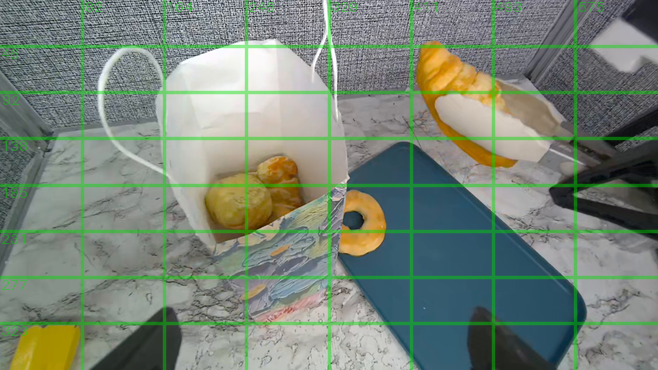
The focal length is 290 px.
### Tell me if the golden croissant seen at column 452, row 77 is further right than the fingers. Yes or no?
Yes.

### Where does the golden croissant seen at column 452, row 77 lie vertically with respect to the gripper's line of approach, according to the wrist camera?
1.1 inches up.

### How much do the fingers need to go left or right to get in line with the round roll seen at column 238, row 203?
3.4 inches to the left.

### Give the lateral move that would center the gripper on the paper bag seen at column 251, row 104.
3.4 inches to the left.

